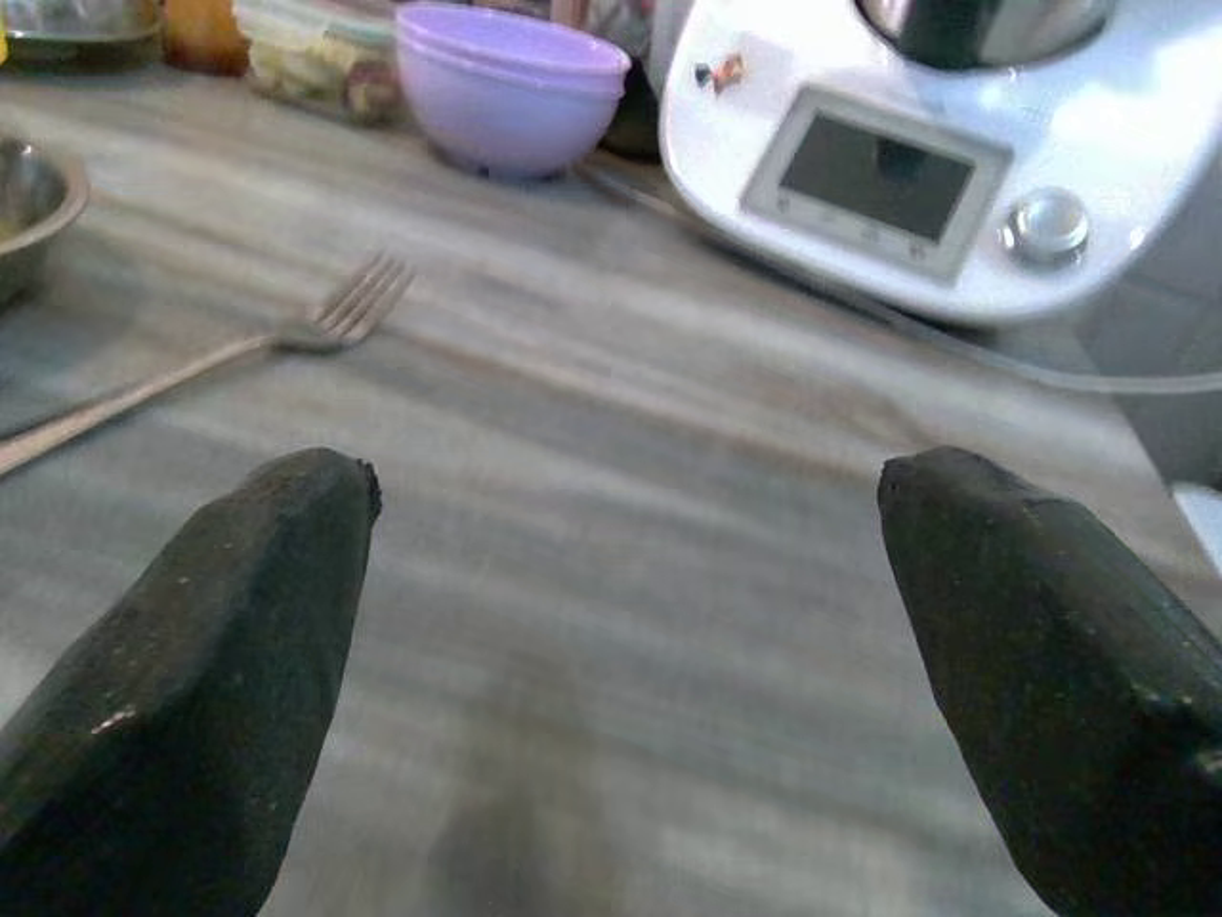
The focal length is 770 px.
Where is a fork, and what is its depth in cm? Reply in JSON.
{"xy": [363, 300], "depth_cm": 26.4}
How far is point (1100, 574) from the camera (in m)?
0.065
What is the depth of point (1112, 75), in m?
0.379
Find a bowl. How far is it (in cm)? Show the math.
Location: (506, 123)
Endpoints: (405, 95), (596, 141)
Span in the image = √((596 - 405)² + (141 - 95)²) = 196 px
True span ≈ 11.0 cm
Depth = focal length × true span / span in the image = 770 × 11.0 / 196 = 43.2 cm
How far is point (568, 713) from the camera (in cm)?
14.8
